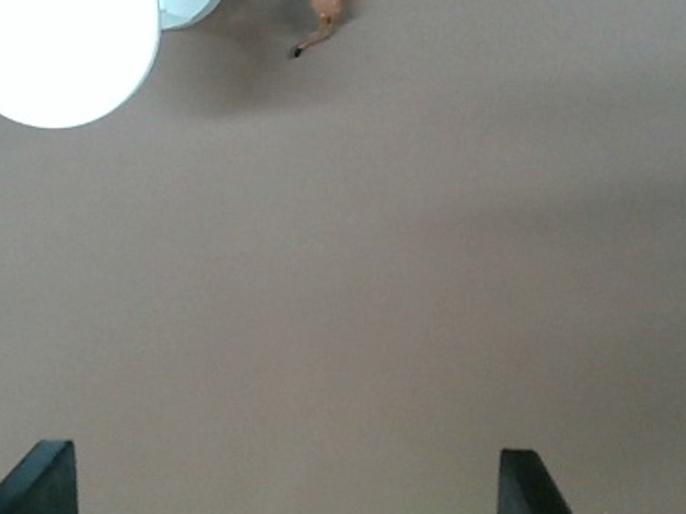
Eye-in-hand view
Q1. Please report the distance between the lens and the surface at (586, 379).
1: 1.443 m
2: 0.312 m
3: 0.671 m
4: 0.145 m
A1. 3

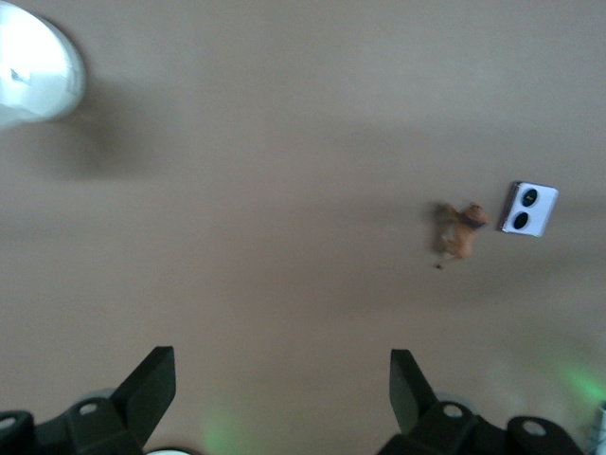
Q2. Please report the distance between the lens and the surface at (480, 109).
1: 1.007 m
2: 0.548 m
A2. 2

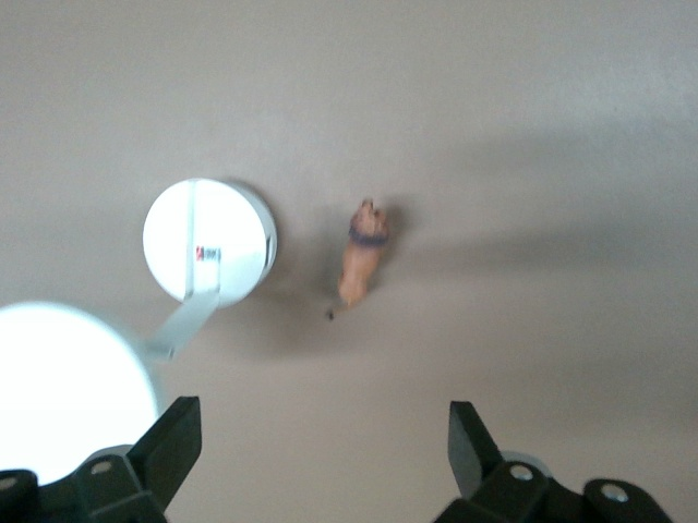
Q3. Please report the distance between the lens and the surface at (146, 112).
1: 0.395 m
2: 0.185 m
3: 0.087 m
4: 0.041 m
A3. 1

